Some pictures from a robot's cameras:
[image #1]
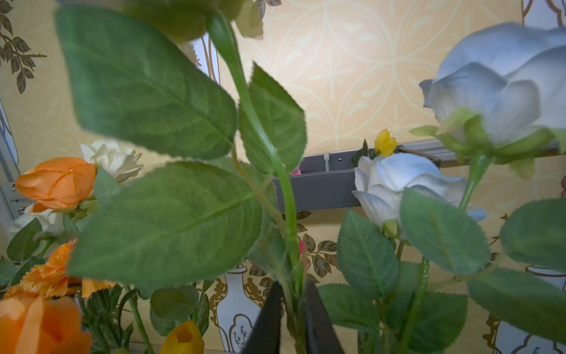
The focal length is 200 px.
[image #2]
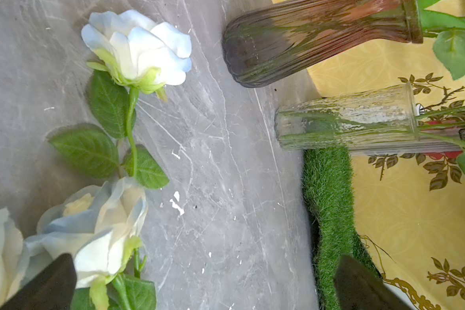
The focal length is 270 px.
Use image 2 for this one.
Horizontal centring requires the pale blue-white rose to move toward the right.
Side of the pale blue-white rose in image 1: right.
